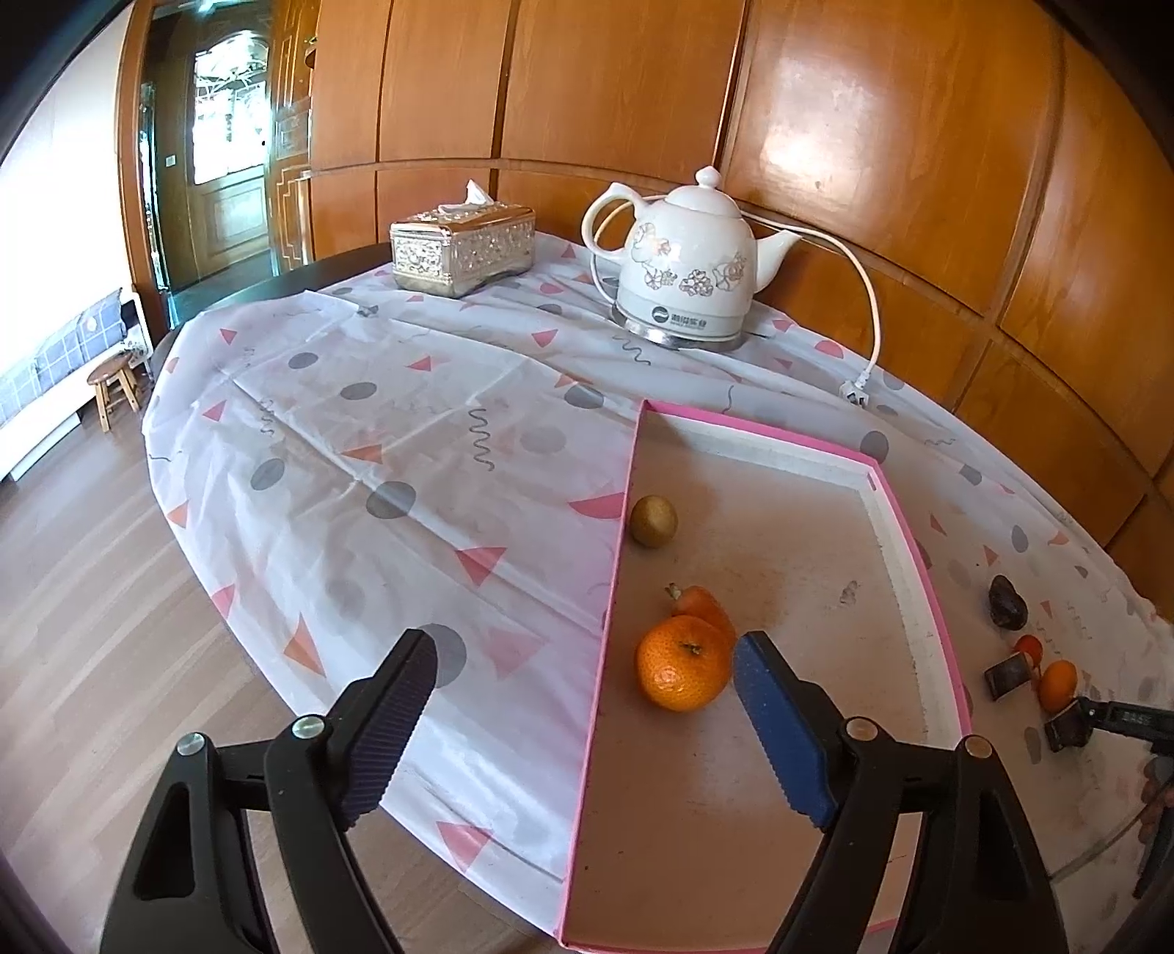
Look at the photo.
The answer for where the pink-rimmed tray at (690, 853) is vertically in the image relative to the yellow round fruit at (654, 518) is down.
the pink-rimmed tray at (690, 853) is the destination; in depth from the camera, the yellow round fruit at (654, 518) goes closer
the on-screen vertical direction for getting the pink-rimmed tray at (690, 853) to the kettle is up
